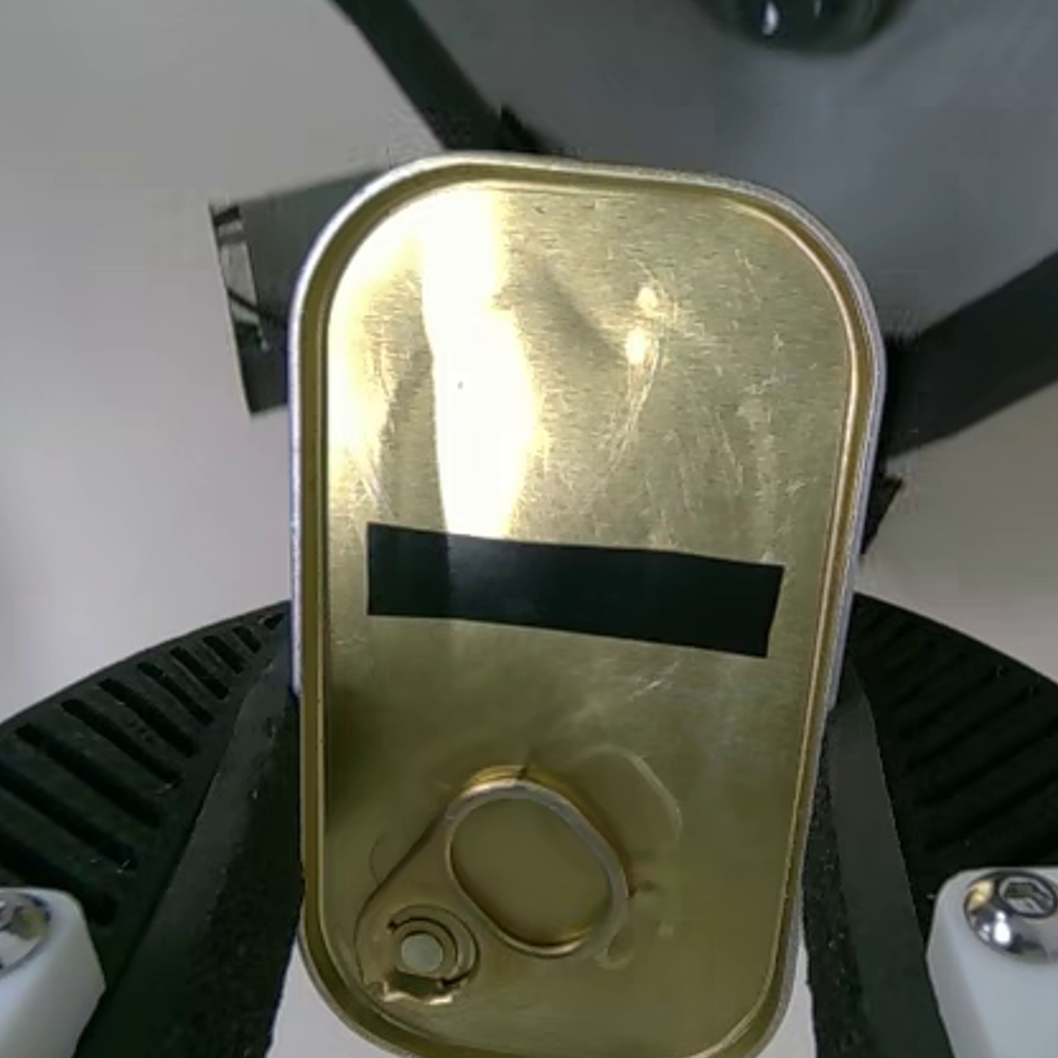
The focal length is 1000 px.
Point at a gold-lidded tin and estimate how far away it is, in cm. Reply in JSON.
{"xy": [583, 453], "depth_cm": 9.5}
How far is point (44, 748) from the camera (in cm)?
8.8
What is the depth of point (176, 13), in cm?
32.4
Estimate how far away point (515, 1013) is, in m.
0.105
